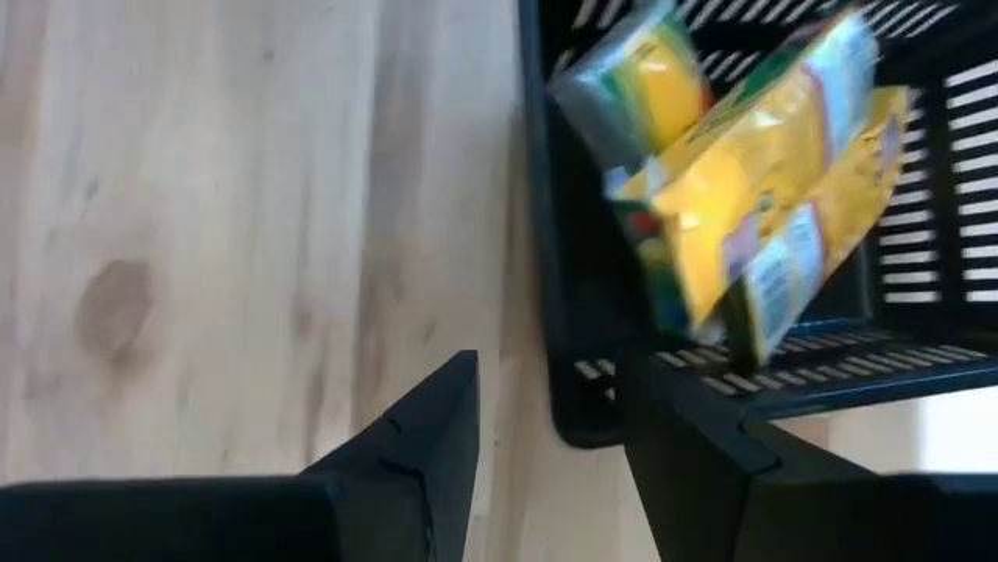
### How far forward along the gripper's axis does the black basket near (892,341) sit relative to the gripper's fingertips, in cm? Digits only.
4.8

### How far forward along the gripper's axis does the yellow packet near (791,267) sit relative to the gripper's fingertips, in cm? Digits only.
3.3

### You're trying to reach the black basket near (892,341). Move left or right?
right

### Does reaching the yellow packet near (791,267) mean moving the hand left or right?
right

